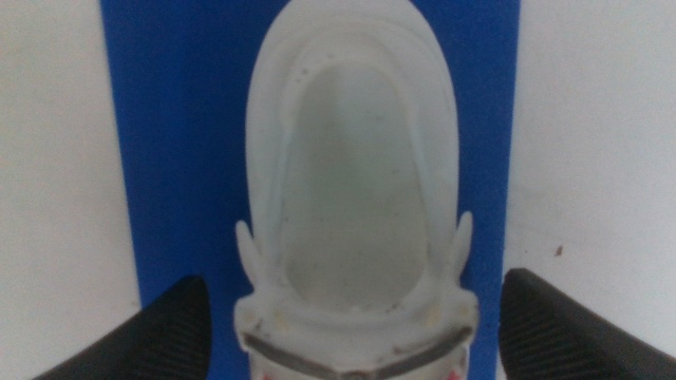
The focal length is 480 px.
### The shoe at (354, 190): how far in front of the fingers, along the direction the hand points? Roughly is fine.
0.02 m ahead.

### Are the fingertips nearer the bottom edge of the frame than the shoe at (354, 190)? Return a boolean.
True.

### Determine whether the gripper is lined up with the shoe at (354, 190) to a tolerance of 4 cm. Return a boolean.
true

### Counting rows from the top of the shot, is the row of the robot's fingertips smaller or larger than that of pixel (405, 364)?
The row number is smaller for the robot's fingertips.

